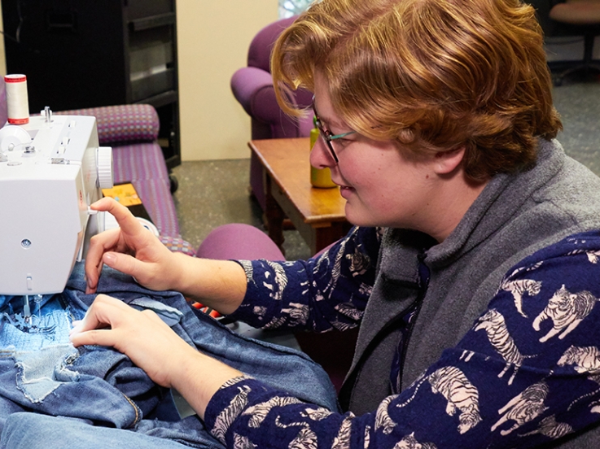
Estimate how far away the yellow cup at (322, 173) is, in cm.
285.7
